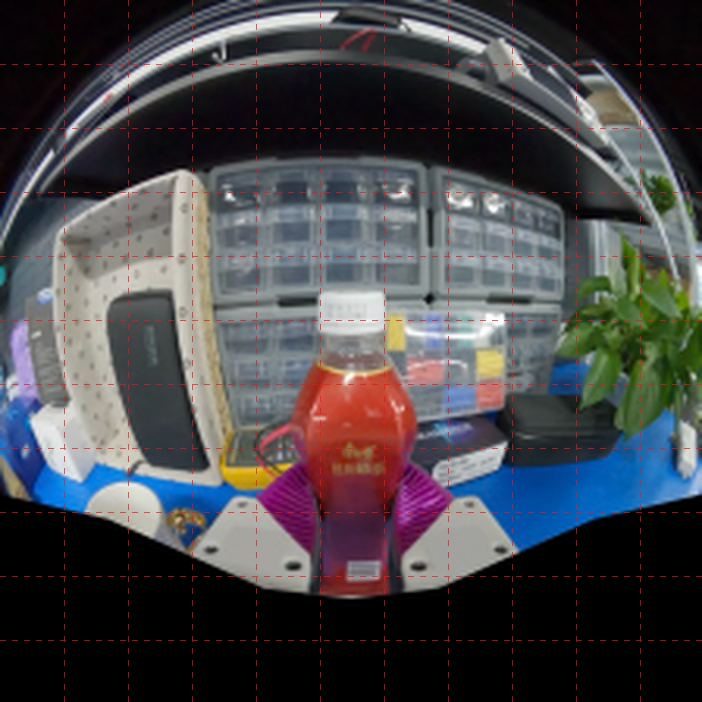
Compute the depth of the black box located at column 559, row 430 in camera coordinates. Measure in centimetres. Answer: 25.4 centimetres.
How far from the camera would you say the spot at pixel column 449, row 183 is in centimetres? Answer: 30.4 centimetres.
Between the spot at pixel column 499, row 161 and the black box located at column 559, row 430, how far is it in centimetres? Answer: 44.6 centimetres.
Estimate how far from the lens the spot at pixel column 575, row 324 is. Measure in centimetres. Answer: 33.8 centimetres.
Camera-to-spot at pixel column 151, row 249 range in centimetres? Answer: 25.8 centimetres.
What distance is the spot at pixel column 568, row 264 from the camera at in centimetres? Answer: 53.3 centimetres.
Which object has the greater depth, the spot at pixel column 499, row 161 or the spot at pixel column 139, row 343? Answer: The spot at pixel column 499, row 161.
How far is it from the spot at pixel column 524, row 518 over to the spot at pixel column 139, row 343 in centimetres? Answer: 44.7 centimetres.
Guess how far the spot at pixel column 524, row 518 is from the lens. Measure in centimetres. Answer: 20.5 centimetres.
